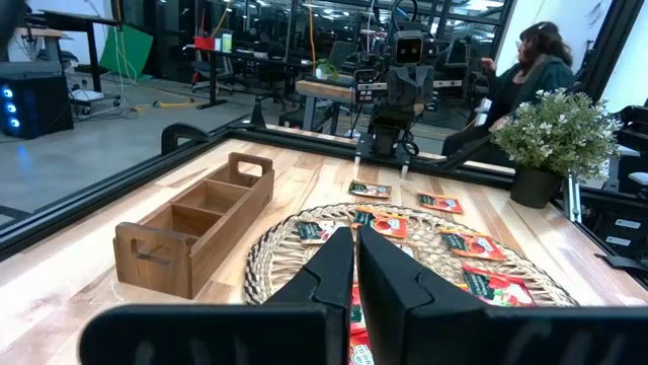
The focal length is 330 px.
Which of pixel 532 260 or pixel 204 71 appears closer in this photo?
pixel 532 260

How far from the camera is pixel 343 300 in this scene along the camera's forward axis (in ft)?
0.202

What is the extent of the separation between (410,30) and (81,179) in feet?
7.658

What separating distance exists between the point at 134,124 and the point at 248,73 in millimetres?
1484

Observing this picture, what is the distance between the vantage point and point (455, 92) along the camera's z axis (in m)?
0.564

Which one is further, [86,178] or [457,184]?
[86,178]

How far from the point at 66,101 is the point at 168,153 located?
3040 mm

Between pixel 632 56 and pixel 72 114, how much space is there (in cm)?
404.1

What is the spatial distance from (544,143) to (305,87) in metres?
1.373

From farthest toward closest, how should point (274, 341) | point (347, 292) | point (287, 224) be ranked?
1. point (287, 224)
2. point (347, 292)
3. point (274, 341)

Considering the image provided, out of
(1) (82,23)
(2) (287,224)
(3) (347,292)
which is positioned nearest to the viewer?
(3) (347,292)

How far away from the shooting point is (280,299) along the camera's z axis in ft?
0.202

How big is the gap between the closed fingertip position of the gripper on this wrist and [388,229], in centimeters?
41.6

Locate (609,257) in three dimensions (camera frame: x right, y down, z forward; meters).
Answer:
(0.483, 0.119, 0.553)

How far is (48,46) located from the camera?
305.6 cm

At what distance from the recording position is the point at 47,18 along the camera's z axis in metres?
3.096

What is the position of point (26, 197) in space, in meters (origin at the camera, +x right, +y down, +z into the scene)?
(-1.699, 0.059, 1.850)

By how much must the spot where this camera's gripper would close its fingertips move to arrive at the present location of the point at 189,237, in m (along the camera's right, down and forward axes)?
(-0.145, 0.031, 0.216)

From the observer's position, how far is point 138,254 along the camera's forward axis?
337mm

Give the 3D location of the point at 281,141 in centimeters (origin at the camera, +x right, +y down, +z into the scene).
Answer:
(-11.6, -12.1, 88.0)

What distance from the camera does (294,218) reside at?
0.487 m

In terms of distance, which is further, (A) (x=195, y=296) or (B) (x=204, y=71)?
(B) (x=204, y=71)

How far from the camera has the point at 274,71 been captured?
400.4cm

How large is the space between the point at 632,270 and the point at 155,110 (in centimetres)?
431.8

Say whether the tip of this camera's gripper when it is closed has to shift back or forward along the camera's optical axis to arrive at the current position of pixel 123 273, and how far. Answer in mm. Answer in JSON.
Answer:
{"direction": "forward", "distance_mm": 238}

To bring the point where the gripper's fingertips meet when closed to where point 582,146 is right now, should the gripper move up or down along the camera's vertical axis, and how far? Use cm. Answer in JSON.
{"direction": "up", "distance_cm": 9.9}

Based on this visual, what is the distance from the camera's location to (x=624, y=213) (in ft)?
2.524
